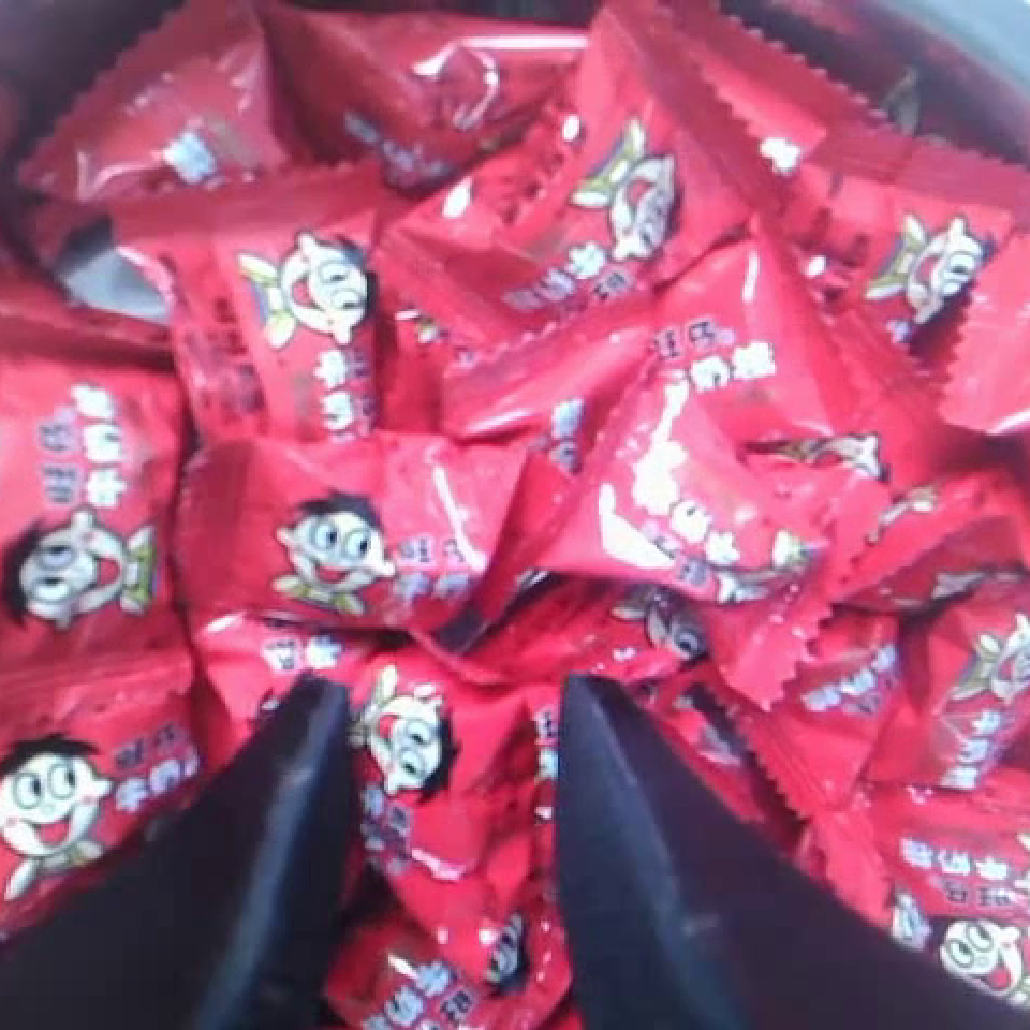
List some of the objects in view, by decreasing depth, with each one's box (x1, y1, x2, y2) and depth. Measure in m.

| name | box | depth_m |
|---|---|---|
| red candy packet | [721, 612, 901, 818] | 0.144 |
| red candy packet | [468, 577, 706, 682] | 0.137 |
| red candy packet | [326, 906, 571, 1030] | 0.132 |
| red candy packet | [652, 223, 854, 444] | 0.127 |
| red candy packet | [191, 612, 378, 768] | 0.125 |
| red candy packet | [670, 2, 880, 176] | 0.122 |
| red candy packet | [536, 369, 818, 603] | 0.121 |
| red candy packet | [114, 167, 384, 440] | 0.118 |
| red candy packet | [178, 433, 524, 631] | 0.115 |
| red candy packet | [262, 2, 586, 191] | 0.115 |
| red candy packet | [378, 4, 775, 335] | 0.114 |
| red candy packet | [17, 0, 290, 202] | 0.111 |

